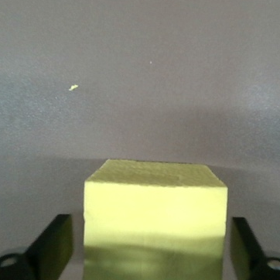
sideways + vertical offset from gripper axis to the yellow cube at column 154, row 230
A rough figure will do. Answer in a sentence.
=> Move 0 cm right and 2 cm up to align with the yellow cube at column 154, row 230.
